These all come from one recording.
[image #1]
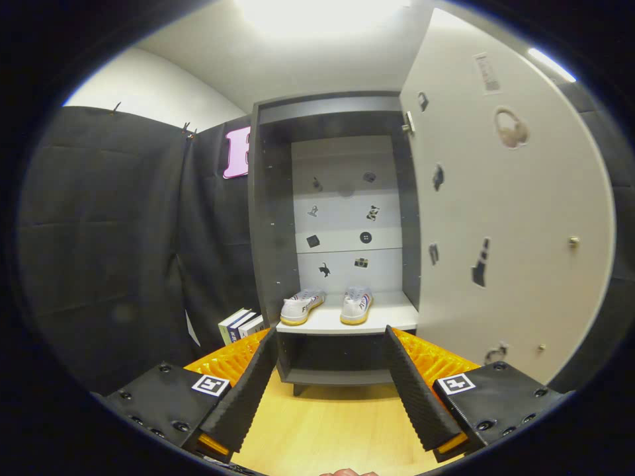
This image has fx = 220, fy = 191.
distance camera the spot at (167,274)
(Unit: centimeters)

87.7

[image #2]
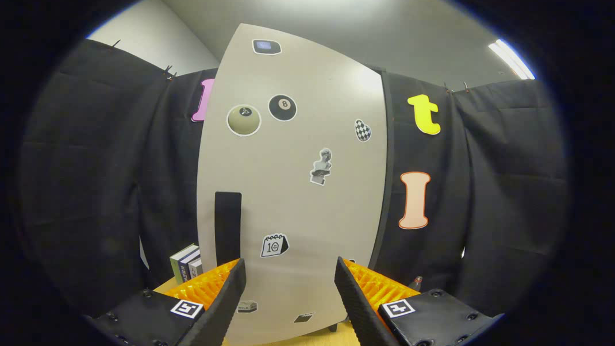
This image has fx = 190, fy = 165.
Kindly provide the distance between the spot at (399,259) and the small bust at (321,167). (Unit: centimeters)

82.7

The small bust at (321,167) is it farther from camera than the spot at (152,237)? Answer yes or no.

No.

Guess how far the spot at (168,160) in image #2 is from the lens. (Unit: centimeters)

79.0

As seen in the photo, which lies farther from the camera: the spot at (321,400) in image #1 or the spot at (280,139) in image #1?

spot at (280,139) in image #1

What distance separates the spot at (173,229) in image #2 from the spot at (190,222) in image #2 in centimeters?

11.9

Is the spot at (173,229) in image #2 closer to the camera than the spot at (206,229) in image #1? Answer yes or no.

Yes.

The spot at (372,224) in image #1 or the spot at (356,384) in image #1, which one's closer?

spot at (356,384) in image #1

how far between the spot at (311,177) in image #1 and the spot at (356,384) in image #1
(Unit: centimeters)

88.8

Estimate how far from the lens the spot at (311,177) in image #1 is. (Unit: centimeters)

84.1

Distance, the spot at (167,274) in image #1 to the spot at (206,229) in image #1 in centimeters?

32.8

